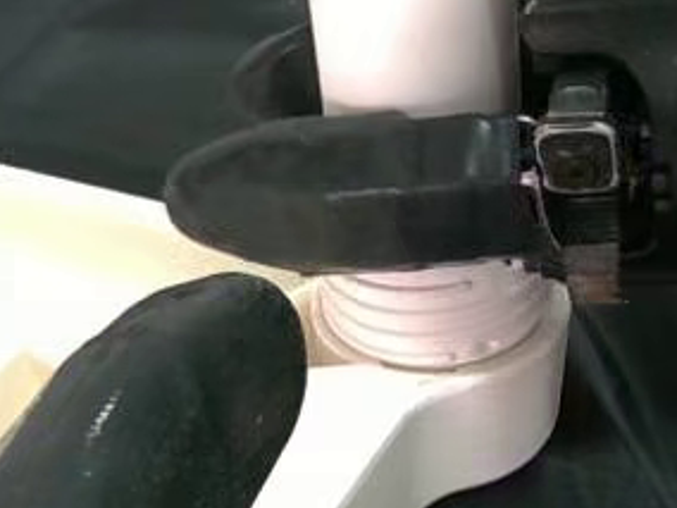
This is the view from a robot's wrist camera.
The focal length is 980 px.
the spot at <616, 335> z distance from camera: 0.239m
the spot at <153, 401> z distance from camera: 0.074m
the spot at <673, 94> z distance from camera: 0.141m
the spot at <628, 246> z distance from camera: 0.152m
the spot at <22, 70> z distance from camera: 0.349m
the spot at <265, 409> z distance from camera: 0.093m
